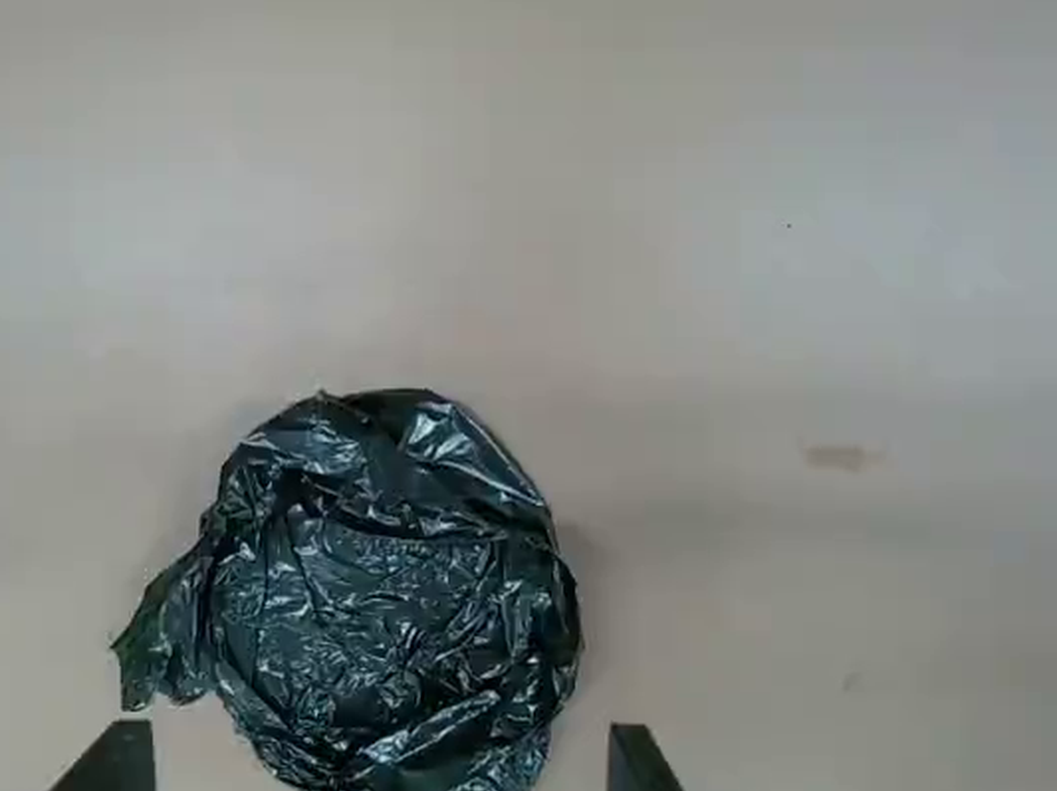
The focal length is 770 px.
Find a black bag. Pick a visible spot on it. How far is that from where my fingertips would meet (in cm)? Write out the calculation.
Where the fingertips would meet: pixel (385, 736), depth ≈ 15.6 cm
Black bag: pixel (371, 599), depth ≈ 66.5 cm
Ahead = object depth − fingertip depth = 66.5 − 15.6 = 50.9 cm
Right of the fingertips ≈ -3.8 cm
Down from the fingertips ≈ 4.7 cm
Total distance = √(ahead² + right² + down²) = √(50.9² + (-3.8)² + 4.7²) = 51.3 cm
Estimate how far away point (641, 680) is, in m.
0.684
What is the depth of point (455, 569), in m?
0.656
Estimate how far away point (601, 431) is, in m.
0.636
